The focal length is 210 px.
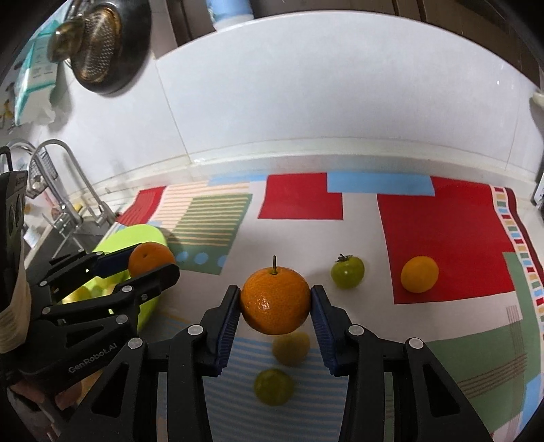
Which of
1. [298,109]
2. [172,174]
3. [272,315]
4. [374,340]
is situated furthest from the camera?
[172,174]

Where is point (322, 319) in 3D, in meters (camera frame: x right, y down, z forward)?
(0.020, 0.037, 0.084)

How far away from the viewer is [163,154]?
0.336 meters

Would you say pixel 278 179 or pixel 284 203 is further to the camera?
pixel 278 179

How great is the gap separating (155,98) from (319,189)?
0.304m

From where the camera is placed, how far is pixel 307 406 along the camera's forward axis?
0.111m

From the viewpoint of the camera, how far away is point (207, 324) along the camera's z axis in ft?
0.261

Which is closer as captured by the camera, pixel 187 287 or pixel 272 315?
pixel 272 315

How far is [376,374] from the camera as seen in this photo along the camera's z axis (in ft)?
0.162

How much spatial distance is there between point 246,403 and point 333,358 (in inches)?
4.23

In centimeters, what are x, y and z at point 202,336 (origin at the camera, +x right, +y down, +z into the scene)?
(-2.8, 4.0, 7.1)

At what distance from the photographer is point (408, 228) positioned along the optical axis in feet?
0.665

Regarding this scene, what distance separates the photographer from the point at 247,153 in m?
0.306

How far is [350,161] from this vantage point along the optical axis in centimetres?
26.5

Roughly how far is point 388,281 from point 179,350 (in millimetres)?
176

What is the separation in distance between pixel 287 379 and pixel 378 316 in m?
0.090

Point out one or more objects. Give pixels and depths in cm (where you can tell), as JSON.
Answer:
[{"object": "strainer", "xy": [99, 44]}, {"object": "green tomato-like fruit", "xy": [347, 272], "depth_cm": 16.3}, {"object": "sink tap", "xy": [57, 190]}, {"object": "small orange citrus", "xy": [419, 274], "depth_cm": 14.1}, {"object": "colourful mat", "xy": [452, 238], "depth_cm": 17.7}]

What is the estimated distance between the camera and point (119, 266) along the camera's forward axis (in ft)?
0.458
